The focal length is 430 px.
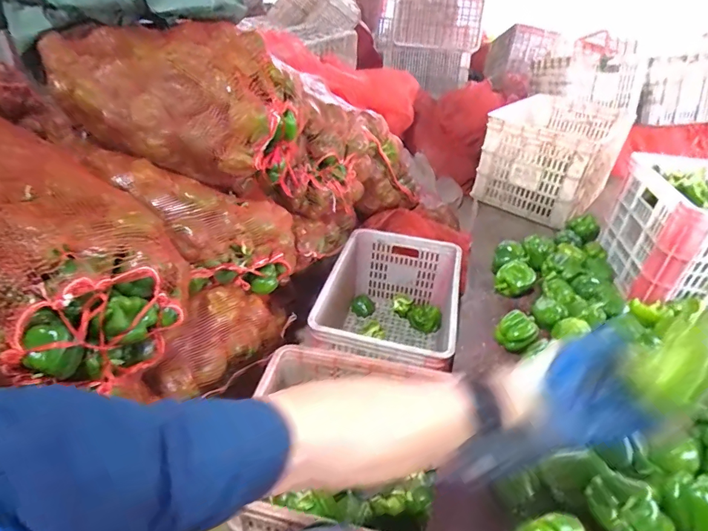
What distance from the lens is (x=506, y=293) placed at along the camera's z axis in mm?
1021

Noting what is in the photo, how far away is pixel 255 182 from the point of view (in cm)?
101.5

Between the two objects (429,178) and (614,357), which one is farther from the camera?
(429,178)

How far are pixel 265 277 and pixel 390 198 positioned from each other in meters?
0.634

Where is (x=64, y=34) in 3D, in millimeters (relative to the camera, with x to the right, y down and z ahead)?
(-732, -584, 1078)

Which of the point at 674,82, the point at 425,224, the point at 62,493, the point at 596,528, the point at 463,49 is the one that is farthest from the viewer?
the point at 463,49

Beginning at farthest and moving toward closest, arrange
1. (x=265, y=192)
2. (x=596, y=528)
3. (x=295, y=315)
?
1. (x=295, y=315)
2. (x=265, y=192)
3. (x=596, y=528)

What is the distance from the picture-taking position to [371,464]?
0.372 m

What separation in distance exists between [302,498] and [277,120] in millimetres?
754

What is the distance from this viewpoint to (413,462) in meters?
0.374

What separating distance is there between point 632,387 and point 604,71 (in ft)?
5.786

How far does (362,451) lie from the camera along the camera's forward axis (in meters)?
0.370

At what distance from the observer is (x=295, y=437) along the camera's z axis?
0.357 m

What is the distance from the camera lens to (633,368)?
0.388 meters

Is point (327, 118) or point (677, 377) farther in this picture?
point (327, 118)

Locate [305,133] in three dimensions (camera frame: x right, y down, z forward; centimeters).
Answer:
(-12.4, -33.6, 108.5)

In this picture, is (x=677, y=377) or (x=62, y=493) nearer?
(x=62, y=493)

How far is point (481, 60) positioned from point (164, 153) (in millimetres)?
2253

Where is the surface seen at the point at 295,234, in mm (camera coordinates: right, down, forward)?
(-159, -82, 1150)

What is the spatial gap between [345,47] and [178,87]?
1422 mm

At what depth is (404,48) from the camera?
2268 millimetres

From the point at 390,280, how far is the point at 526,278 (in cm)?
50.6

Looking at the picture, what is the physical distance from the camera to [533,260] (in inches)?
42.71
